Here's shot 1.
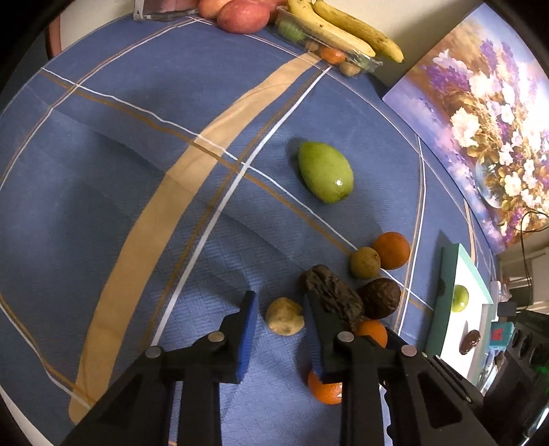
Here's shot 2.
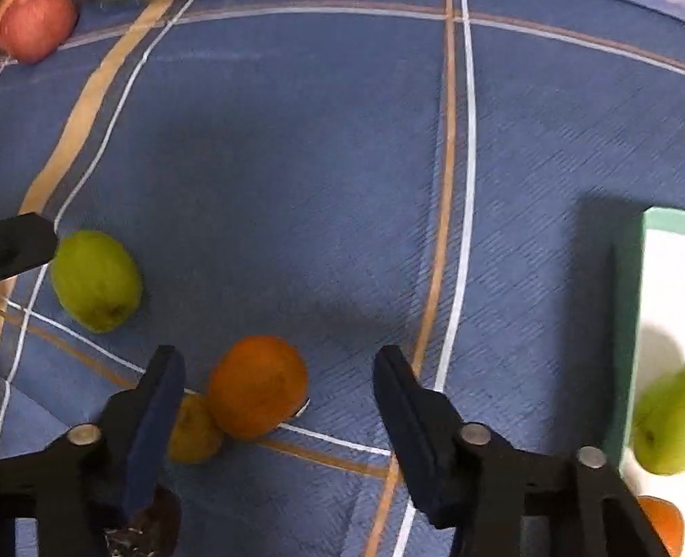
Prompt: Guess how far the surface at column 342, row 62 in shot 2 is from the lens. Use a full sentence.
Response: The distance from the camera to the surface at column 342, row 62 in shot 2 is 198 millimetres.

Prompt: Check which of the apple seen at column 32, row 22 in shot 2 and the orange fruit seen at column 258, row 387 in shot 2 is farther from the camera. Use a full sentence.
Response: Between the apple seen at column 32, row 22 in shot 2 and the orange fruit seen at column 258, row 387 in shot 2, the more distant from the lens is the apple.

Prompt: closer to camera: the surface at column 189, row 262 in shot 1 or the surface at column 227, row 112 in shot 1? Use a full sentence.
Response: The nearer to the camera, of the surface at column 189, row 262 in shot 1 and the surface at column 227, row 112 in shot 1, is the surface at column 189, row 262 in shot 1.

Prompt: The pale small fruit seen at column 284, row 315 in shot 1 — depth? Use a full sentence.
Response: The distance between the camera and the pale small fruit seen at column 284, row 315 in shot 1 comes out to 119 millimetres.

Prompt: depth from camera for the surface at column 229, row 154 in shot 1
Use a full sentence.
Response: The range from the camera to the surface at column 229, row 154 in shot 1 is 144 millimetres.

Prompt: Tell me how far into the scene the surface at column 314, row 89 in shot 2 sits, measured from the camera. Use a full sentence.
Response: The range from the camera to the surface at column 314, row 89 in shot 2 is 194 millimetres.

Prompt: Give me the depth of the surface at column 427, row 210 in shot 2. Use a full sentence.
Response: The distance from the camera to the surface at column 427, row 210 in shot 2 is 165 millimetres.

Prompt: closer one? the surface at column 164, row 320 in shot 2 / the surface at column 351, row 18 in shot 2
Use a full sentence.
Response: Comparing the surface at column 164, row 320 in shot 2 with the surface at column 351, row 18 in shot 2, the nearer to the camera is the surface at column 164, row 320 in shot 2.

